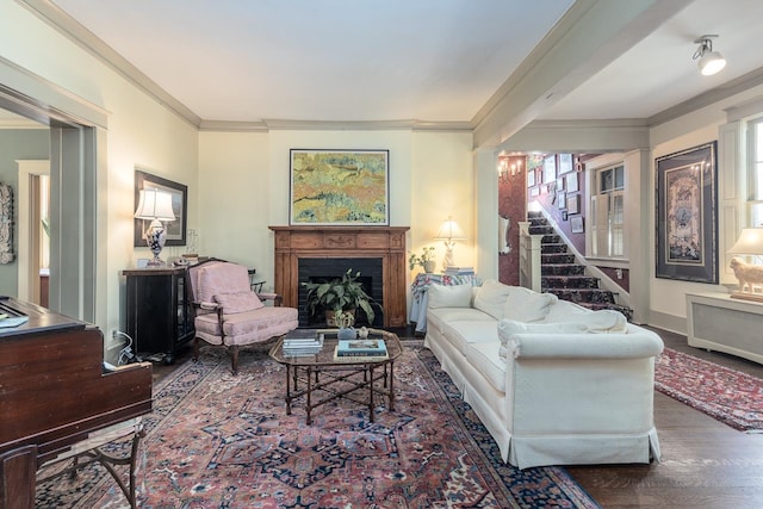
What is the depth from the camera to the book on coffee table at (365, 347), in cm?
262.7
